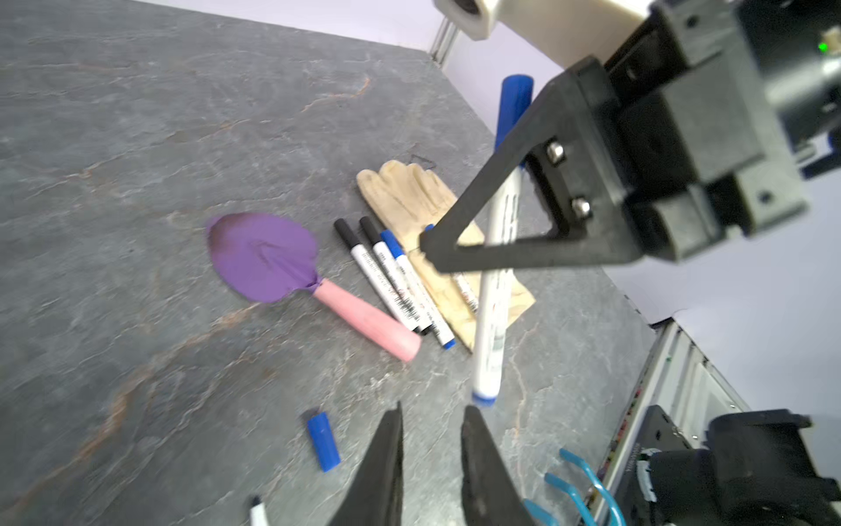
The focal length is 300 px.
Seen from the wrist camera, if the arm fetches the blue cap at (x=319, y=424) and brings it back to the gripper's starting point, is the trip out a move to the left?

yes

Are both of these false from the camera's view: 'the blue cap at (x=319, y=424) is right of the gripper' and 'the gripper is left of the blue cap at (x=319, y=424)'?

yes

